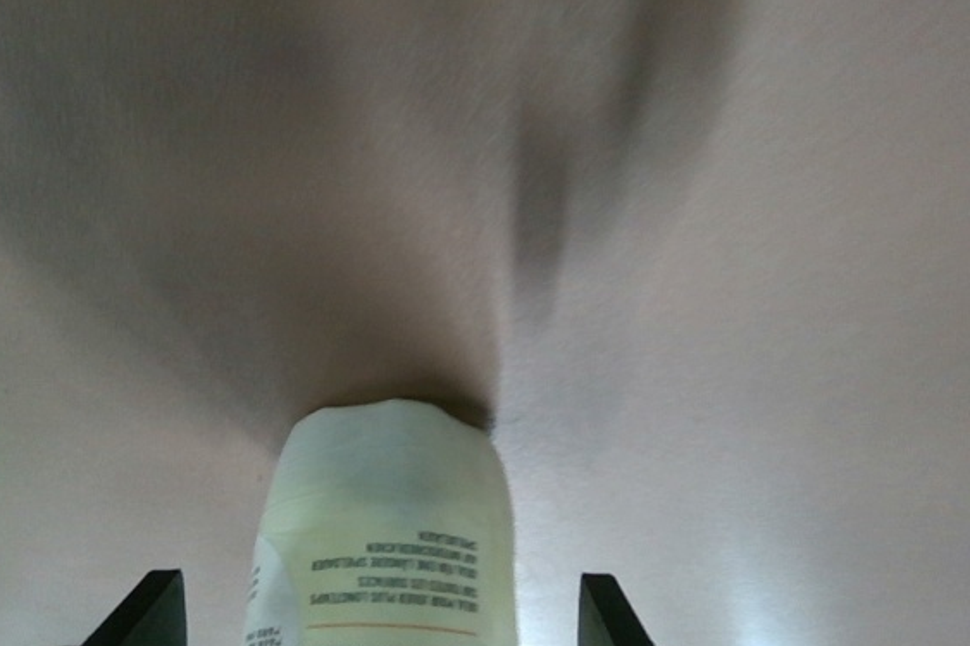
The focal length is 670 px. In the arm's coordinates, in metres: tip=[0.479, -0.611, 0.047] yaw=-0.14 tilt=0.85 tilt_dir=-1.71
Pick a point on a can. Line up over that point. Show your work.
Can: at (385, 591)
Where the gripper would land: (388, 410)
Error right in the picture ≈ 0.002 m
Error up in the picture ≈ 0.020 m (measured parallel to the ground, though from here the point appears below the landing spot)
Picture right, in the arm's axes = (cos(yaw), sin(yaw)) = (cos(-0.14), sin(-0.14)) = (0.990, -0.140)
Picture up, in the arm's axes = (-sin(yaw), cos(yaw)) = (0.140, 0.990)
Move = error right × picture right + error up × picture up = 0.002 × (0.990, -0.140) + 0.020 × (0.140, 0.990) = (0.005, 0.020) m
New position = tip + move = (0.479, -0.611) + (0.005, 0.020) = (0.484, -0.591) m
Length of the move = √(0.005² + 0.020²) = 0.021 m
Lined up to begin with (within 0.02 m)? 0.021 ≥ 0.02, so no
